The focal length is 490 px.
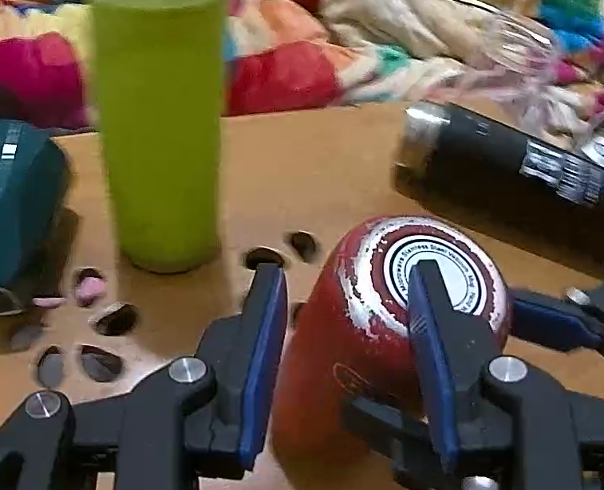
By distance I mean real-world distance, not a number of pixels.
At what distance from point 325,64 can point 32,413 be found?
573mm

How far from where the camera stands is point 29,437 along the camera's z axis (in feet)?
0.228

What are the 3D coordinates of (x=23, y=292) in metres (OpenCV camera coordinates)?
(-0.145, 0.031, 0.227)

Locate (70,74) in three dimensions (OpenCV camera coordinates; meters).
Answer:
(-0.248, -0.168, 0.453)

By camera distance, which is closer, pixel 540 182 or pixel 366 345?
pixel 366 345

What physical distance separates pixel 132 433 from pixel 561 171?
0.317 meters

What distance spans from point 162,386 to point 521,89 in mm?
336

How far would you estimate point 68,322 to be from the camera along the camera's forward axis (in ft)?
0.814

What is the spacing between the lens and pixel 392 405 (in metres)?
0.139

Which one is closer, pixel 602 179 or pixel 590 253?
pixel 602 179

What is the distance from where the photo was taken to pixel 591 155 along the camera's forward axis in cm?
73.6

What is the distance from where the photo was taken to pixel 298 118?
1.270 ft

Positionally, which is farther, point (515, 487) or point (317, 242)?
point (317, 242)

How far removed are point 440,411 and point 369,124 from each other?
0.342m

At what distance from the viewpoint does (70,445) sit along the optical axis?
74 millimetres

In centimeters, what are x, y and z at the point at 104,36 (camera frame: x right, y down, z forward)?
(-7.8, -7.6, 16.5)

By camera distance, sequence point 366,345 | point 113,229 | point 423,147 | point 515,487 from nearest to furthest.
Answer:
point 515,487, point 366,345, point 113,229, point 423,147

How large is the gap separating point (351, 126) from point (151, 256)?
204 mm

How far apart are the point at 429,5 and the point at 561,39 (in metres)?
0.278

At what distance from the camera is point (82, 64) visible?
0.457 meters

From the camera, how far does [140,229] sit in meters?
0.251

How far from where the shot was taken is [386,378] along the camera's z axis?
133 millimetres

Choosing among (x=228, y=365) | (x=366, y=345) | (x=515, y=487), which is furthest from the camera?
(x=366, y=345)
